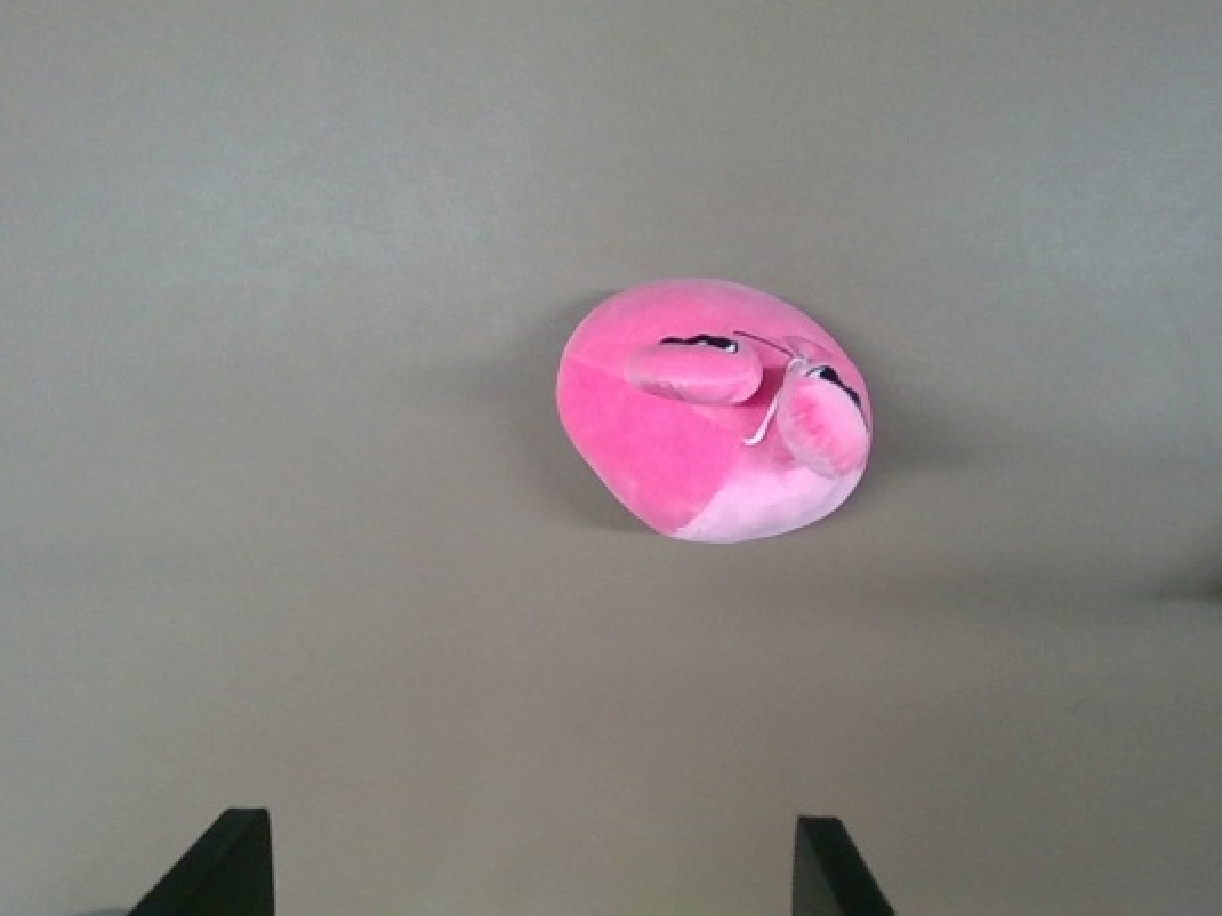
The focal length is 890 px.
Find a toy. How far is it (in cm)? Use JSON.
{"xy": [716, 410], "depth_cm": 42.7}
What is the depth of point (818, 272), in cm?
55.4
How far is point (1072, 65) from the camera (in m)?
0.514
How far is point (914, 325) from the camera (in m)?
0.556
